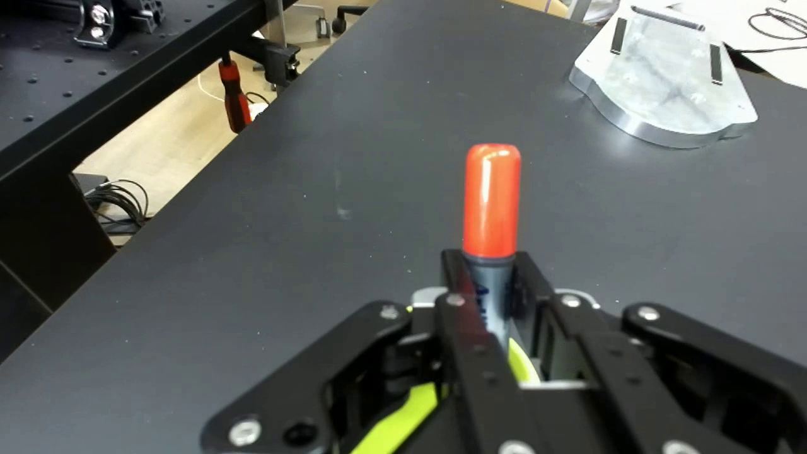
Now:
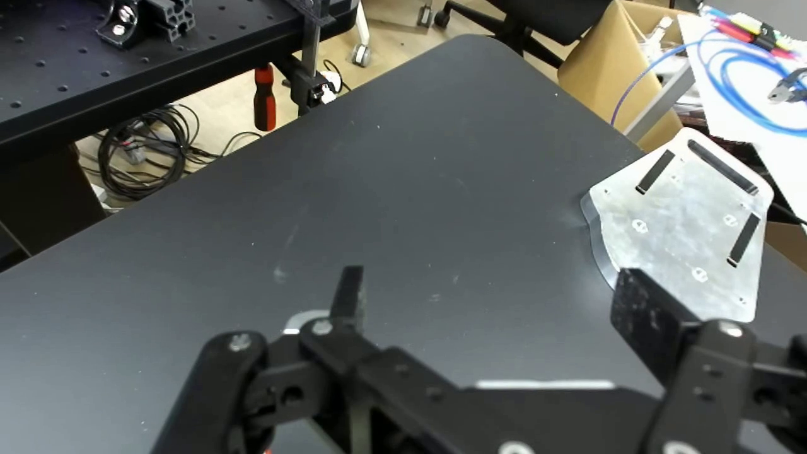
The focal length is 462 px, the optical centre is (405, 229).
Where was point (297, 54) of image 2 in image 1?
[261, 32]
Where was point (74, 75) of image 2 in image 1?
[72, 82]
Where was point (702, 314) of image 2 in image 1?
[717, 126]
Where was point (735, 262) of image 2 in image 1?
[719, 82]
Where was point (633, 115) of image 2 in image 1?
hidden
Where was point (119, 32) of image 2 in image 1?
[98, 34]
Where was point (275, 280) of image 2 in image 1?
[341, 218]
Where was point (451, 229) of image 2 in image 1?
[473, 131]
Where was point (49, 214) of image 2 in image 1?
[70, 265]
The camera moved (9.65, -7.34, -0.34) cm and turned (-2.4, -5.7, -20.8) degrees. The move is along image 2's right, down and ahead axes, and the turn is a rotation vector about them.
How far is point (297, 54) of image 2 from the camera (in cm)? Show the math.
In image 1: (261, 32)
Lens distortion: small
Without the rotation = (261, 32) rotated by (2.4, 5.7, 20.8) degrees = (389, -18)
Disparity in x = 389 - 297 = 92 px
Pixels from centre = 389 - 405 = -16 px
Depth = (focal length × move right - pixels from centre × move ahead) / disparity = (462 × 9.65 - (-16) × (-0.34)) / 92 = (4458.3 - 5.44) / 92 = 4452.86 / 92 = 48.4 cm
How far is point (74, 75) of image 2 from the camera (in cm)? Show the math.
In image 1: (72, 82)
Lens distortion: small
Without the rotation = (72, 82) rotated by (2.4, 5.7, 20.8) degrees = (204, -27)
Disparity in x = 204 - 74 = 130 px
Pixels from centre = 204 - 405 = -201 px
Depth = (focal length × move right - pixels from centre × move ahead) / disparity = (462 × 9.65 - (-201) × (-0.34)) / 130 = (4458.3 - 68.34) / 130 = 4389.96 / 130 = 33.8 cm
